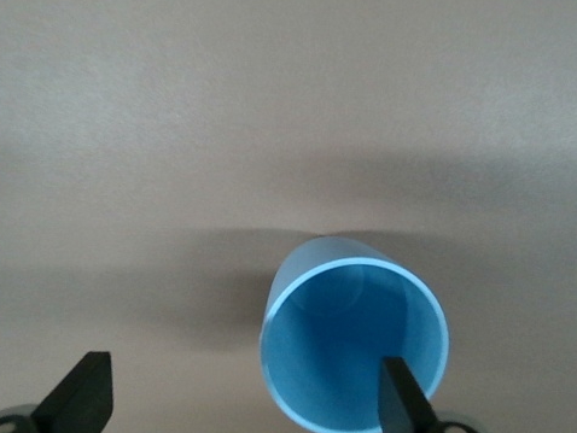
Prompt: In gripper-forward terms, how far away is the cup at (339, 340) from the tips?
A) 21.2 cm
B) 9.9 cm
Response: B)

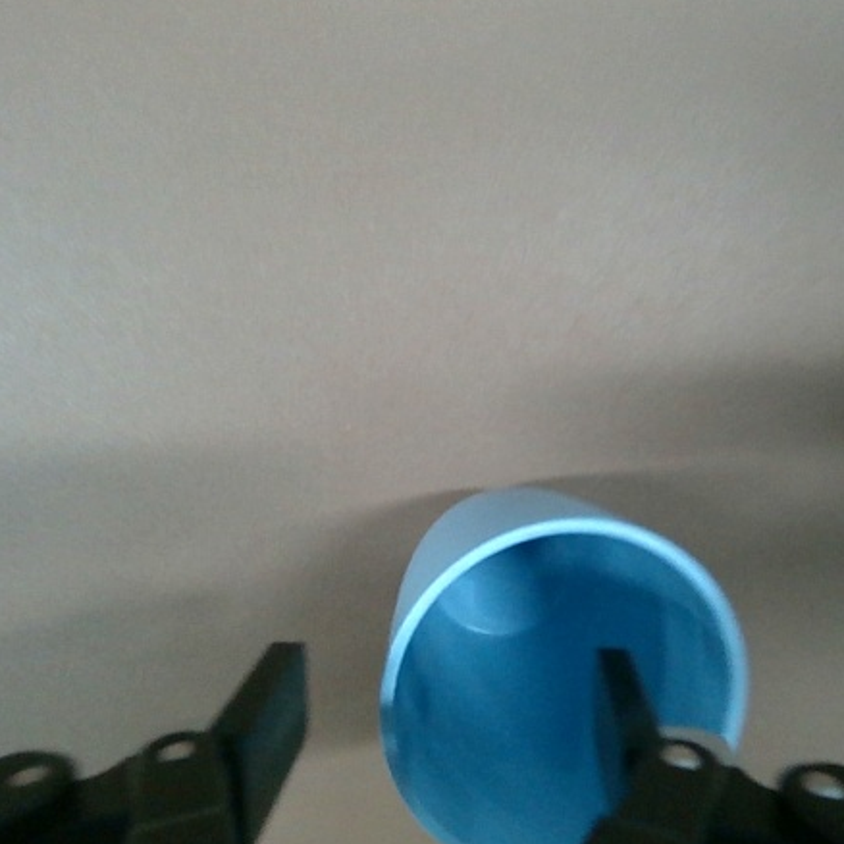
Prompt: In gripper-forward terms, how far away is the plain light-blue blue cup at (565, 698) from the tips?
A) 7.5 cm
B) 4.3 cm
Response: B)

